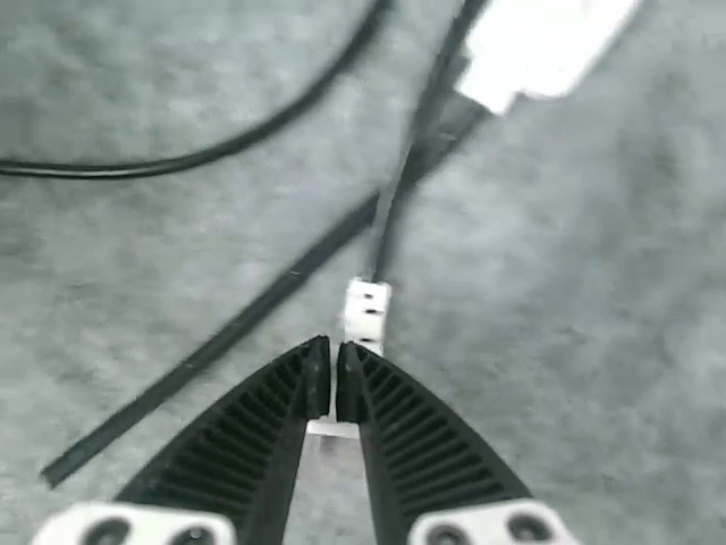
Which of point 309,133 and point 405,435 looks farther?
point 309,133

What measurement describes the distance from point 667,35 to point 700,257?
58mm

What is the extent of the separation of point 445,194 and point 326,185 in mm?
32

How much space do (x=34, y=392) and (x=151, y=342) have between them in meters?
0.034

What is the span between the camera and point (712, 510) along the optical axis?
15.3 centimetres

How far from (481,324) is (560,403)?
0.033 metres

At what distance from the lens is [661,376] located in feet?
0.472

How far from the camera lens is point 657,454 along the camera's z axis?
0.487 ft

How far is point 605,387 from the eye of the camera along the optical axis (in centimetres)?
14.4

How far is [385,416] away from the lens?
103 millimetres

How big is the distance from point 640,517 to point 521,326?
7.1 cm

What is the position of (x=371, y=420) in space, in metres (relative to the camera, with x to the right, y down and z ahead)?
(0.003, 0.030, 0.101)

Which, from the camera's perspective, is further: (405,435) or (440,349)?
(440,349)

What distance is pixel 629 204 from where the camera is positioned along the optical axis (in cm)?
13.4

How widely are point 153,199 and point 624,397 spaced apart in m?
0.139

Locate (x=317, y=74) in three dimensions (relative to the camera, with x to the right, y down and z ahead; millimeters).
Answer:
(-10, -50, 133)

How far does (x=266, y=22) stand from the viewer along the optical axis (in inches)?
5.16

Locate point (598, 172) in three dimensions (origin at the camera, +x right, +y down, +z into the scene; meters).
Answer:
(0.062, -0.025, 0.133)

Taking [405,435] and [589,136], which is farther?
[589,136]

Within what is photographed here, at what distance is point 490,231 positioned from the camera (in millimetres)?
135

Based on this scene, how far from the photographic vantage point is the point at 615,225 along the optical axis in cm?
13.5
